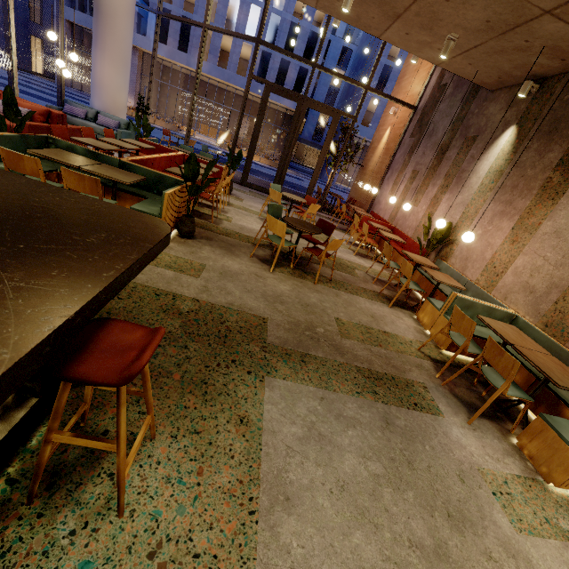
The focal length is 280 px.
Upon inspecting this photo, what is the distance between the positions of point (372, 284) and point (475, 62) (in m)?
4.96

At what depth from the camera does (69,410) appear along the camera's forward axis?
186 centimetres

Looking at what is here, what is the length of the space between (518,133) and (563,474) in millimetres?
6027

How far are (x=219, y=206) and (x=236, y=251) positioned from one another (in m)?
2.82

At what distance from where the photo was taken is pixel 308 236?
5910mm

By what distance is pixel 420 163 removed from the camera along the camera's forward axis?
9.08 m

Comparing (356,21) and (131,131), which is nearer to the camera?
(356,21)

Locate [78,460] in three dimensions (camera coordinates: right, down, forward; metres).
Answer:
(-1.18, 1.01, 1.63)

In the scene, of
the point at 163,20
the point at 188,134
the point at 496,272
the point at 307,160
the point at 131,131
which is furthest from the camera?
the point at 307,160

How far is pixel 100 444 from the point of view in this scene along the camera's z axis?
1.31 m

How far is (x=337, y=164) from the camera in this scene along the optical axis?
11.1m

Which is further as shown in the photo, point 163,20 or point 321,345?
point 163,20

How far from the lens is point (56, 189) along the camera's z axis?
1841 millimetres

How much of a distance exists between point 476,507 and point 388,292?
163 inches

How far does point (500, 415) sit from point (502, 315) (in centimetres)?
183

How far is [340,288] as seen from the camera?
5246 millimetres

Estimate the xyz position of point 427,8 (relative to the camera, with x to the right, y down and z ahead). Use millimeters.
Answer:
(2363, -4571, 4711)

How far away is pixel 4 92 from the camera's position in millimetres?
4078

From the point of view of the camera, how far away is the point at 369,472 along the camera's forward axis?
2172 millimetres

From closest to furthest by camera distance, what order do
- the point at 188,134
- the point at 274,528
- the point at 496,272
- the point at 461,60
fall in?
the point at 274,528
the point at 496,272
the point at 461,60
the point at 188,134

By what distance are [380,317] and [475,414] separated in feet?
6.29

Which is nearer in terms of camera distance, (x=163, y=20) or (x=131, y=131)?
(x=131, y=131)

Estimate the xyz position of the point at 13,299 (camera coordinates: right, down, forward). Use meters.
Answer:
(-0.89, 0.05, 0.94)
